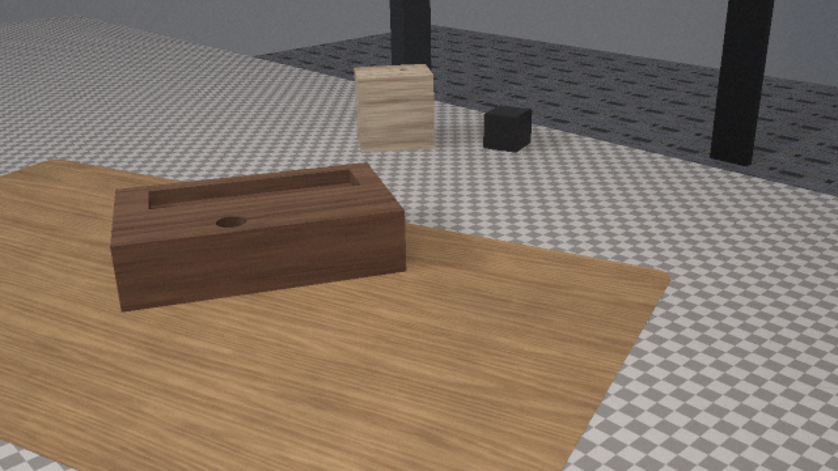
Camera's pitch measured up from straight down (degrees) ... 67
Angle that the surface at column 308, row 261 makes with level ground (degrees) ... 90
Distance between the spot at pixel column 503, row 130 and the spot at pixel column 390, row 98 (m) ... 0.102
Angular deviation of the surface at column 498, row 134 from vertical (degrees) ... 0
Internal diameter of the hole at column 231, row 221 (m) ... 0.018
